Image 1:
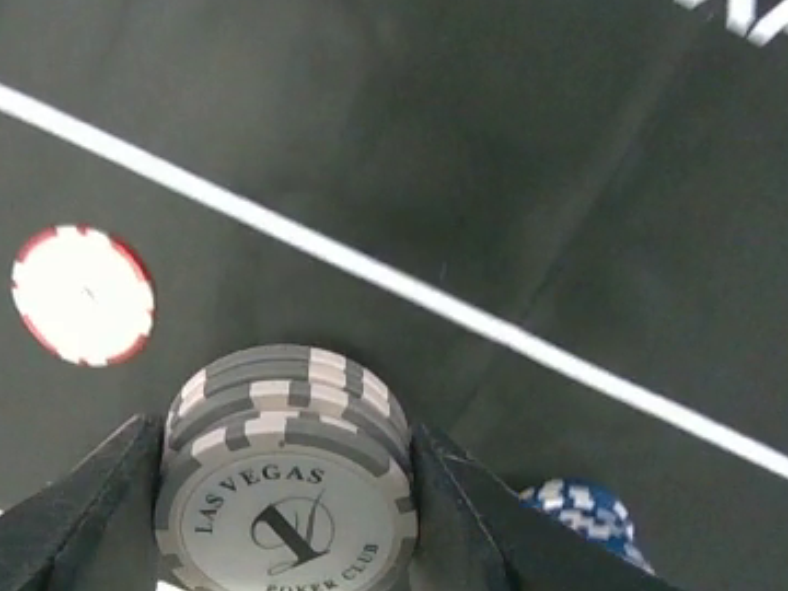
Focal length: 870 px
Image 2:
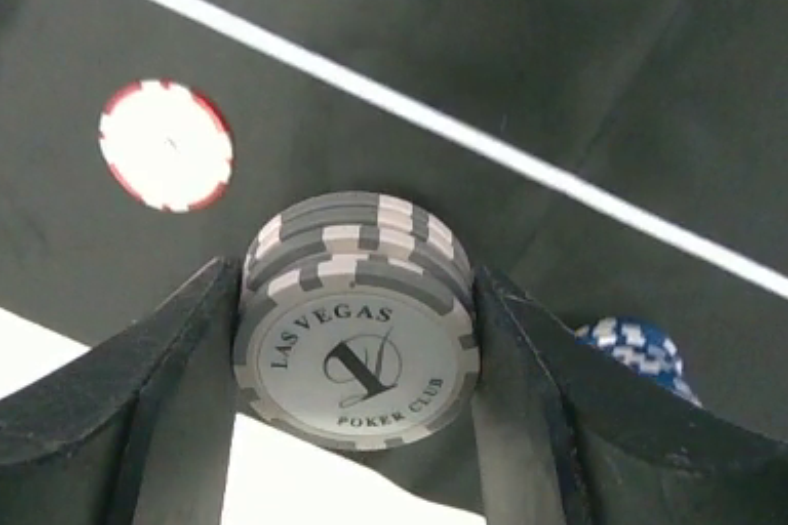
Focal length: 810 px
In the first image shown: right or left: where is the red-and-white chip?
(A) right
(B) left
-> (B)
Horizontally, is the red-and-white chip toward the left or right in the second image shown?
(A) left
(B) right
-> (A)
